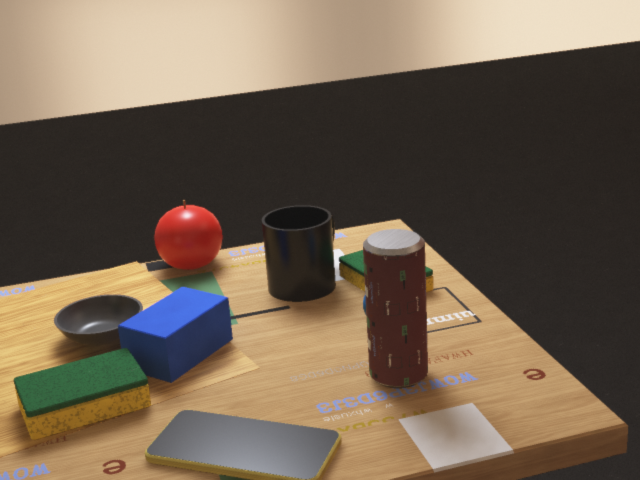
Operator: Which of the mug near (299,253) and the sponge near (81,393) is the camera farther from?
Robot: mug
Operator: Say whether the point at (360,276) is located less than 50 centimetres from the camera that shot this. True or false?
Robot: False
Operator: What's the z-distance of the block near (177,332) from the camera? Answer in centimetres. Roughly is fine.
Robot: 89
Operator: camera to the bowl near (96,318) distance pls
Answer in centimetres. Roughly is fine.
Robot: 102
